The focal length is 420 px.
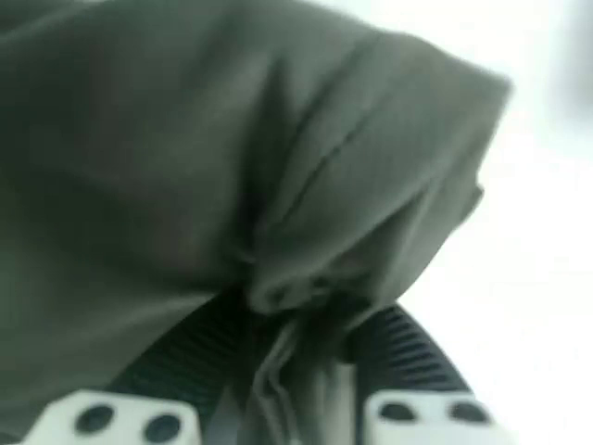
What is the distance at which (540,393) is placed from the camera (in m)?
0.146

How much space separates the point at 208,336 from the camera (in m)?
0.098

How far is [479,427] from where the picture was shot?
7.3 centimetres

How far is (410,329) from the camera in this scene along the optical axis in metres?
0.103

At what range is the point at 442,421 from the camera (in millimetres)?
74

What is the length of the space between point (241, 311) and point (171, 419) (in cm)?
3.8

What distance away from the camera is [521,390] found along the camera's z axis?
0.145 m

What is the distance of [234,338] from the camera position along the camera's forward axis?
9.9cm

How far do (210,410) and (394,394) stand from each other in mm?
35

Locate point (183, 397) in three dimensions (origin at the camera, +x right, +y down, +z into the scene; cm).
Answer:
(-2.4, 3.4, 8.1)

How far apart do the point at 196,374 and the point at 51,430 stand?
0.027m

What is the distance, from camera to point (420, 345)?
0.097m

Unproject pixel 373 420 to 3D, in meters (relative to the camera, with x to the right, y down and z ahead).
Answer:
(0.012, 0.035, 0.073)

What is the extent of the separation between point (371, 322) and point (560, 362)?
2.82 inches

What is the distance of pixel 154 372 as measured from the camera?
0.087 metres

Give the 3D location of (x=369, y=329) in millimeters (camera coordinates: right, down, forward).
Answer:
(16, 26, 103)
